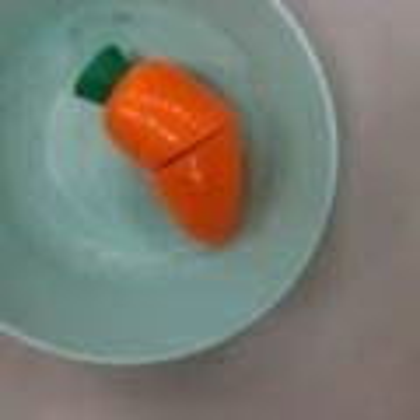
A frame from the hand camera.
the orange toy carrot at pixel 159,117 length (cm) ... 7.1
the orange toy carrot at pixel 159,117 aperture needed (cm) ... 3.3
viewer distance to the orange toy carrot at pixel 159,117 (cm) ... 16.6
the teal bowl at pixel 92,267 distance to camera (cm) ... 20.2
